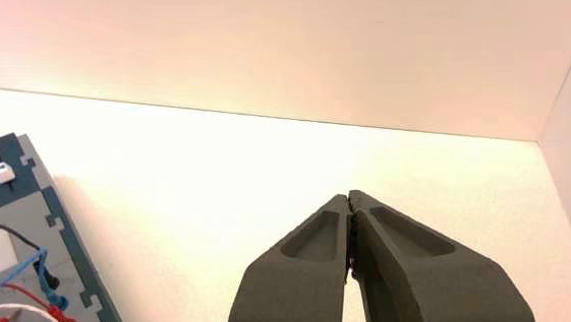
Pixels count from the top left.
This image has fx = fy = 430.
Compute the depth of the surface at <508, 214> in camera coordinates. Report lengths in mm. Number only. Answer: 484
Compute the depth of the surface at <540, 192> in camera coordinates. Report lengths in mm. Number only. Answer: 505
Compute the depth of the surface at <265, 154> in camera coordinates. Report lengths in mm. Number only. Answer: 558
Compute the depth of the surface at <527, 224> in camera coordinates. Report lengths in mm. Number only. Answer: 473
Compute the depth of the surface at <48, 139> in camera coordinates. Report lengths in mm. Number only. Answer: 589
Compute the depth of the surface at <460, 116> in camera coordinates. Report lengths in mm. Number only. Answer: 562
